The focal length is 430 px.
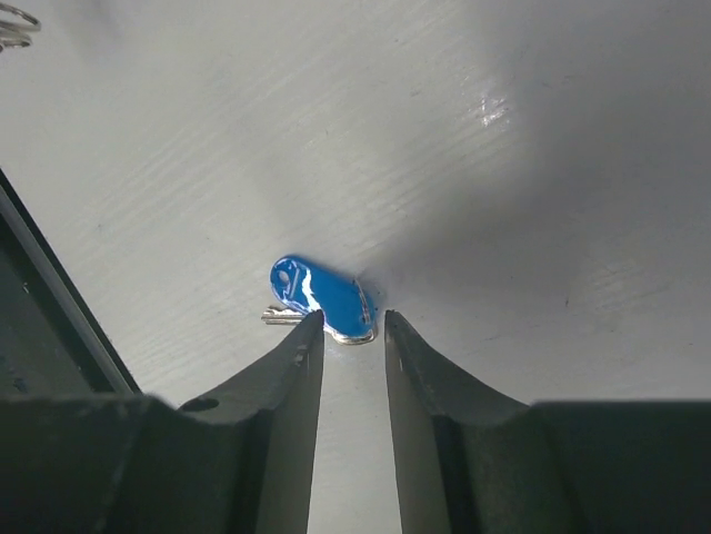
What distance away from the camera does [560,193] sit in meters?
0.14

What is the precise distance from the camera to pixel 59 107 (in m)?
0.20

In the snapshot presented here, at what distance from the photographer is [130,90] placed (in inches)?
7.08

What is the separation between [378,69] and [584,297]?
0.10m

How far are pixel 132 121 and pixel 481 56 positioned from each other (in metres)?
0.14

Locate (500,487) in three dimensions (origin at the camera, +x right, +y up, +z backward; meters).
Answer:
(0.014, -0.020, -0.041)

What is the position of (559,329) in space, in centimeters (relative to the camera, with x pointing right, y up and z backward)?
(7.0, -2.0, -14.9)

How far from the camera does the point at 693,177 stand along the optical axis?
12.1cm

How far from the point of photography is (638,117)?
12.1cm

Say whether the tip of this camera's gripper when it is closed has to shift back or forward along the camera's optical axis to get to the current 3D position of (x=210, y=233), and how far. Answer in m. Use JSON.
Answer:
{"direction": "forward", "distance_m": 0.040}

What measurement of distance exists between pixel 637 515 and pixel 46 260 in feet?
0.94

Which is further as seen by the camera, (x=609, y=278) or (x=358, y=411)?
(x=358, y=411)

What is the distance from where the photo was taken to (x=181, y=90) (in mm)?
171

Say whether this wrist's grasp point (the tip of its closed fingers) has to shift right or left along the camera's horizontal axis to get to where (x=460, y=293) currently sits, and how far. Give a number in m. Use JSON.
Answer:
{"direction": "right", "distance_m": 0.039}

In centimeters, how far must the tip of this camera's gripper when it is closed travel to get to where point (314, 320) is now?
2.0

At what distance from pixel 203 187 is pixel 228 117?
3.2cm

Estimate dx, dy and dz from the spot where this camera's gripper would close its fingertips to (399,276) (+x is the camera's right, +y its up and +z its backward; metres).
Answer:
(0.017, 0.016, -0.014)

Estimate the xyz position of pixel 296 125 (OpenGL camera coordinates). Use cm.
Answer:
(-2.2, 5.4, -15.9)

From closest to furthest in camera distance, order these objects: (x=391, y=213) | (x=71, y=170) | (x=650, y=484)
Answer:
1. (x=650, y=484)
2. (x=391, y=213)
3. (x=71, y=170)

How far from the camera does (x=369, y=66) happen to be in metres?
0.14

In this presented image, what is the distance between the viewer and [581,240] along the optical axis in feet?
0.45

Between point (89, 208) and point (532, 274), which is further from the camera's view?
point (89, 208)

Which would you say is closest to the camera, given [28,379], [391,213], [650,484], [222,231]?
[650,484]

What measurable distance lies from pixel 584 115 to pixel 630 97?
12mm

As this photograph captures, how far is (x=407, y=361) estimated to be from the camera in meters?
0.10

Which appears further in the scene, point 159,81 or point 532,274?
point 159,81

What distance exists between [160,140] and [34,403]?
0.17m
